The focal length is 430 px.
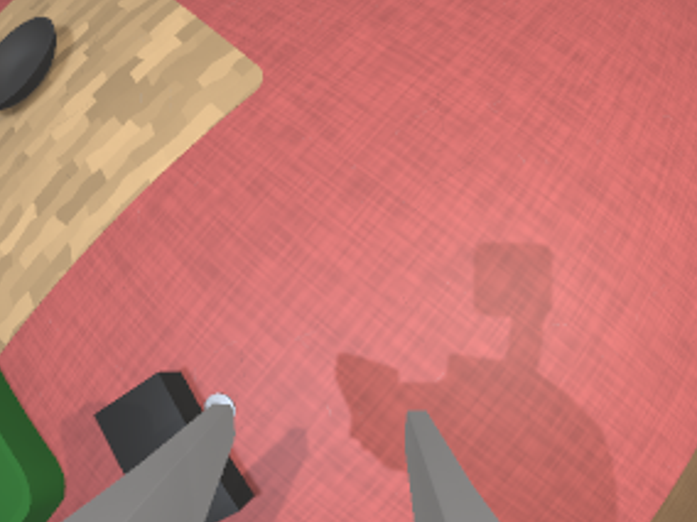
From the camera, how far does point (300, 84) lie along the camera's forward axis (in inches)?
10.69

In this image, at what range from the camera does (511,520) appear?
199 millimetres

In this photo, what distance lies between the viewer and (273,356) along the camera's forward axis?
0.23m

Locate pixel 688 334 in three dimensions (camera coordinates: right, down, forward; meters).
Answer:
(0.216, 0.047, 0.212)

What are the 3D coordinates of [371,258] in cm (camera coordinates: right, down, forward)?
(1.3, -0.1, 24.0)

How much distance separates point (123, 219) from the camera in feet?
0.85

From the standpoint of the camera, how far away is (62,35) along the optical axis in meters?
0.32

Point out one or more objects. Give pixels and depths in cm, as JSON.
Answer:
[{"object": "block", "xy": [153, 425], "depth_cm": 20.0}, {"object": "bowl", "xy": [15, 64], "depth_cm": 30.7}]

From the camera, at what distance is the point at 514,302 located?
22.8 cm

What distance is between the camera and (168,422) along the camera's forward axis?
0.20 m

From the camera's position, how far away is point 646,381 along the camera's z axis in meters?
0.21
